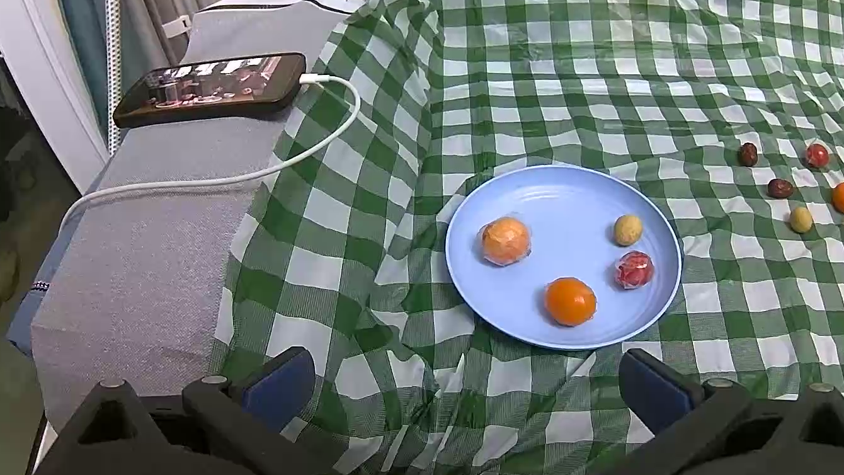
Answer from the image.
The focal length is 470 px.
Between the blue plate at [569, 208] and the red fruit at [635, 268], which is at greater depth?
blue plate
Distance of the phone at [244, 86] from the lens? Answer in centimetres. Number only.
31
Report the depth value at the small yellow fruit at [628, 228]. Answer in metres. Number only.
0.40
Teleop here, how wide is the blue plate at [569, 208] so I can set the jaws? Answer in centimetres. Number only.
20
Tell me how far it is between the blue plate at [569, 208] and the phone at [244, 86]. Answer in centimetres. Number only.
31
